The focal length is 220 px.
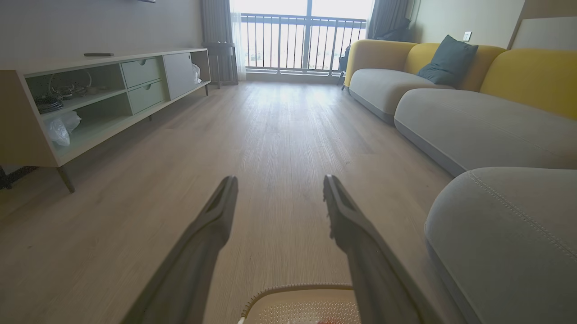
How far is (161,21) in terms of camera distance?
1.99 meters

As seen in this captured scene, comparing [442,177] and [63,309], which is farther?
[442,177]

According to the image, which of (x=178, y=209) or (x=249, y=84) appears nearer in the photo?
(x=178, y=209)

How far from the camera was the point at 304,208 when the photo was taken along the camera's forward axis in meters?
0.88

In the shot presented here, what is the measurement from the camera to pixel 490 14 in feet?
5.49

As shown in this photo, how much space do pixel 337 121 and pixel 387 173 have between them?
772mm

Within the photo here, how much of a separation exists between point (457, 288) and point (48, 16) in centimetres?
194.1

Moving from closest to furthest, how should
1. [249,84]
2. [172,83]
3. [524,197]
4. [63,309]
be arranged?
[524,197], [63,309], [172,83], [249,84]

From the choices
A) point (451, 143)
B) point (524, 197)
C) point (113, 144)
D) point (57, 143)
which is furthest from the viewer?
point (113, 144)

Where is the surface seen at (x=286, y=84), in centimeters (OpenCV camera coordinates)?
(-1.0, -100.6, 314.0)

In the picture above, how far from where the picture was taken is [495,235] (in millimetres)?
424

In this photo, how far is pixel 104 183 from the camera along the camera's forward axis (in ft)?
3.16

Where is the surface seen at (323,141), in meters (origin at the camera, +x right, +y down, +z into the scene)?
(0.240, -0.090, 1.456)

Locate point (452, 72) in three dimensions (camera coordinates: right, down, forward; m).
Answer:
(1.204, -0.607, 1.572)

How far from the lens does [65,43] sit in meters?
1.11

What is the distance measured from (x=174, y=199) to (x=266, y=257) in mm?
471

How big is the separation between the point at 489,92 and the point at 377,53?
1267 millimetres

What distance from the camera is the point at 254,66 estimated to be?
3.40 metres

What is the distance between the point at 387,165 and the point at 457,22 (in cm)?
187.6

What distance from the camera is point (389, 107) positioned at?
1682mm

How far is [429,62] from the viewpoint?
182.2 centimetres

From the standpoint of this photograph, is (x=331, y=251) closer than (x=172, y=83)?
Yes

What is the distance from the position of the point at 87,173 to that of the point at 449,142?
1.78 m
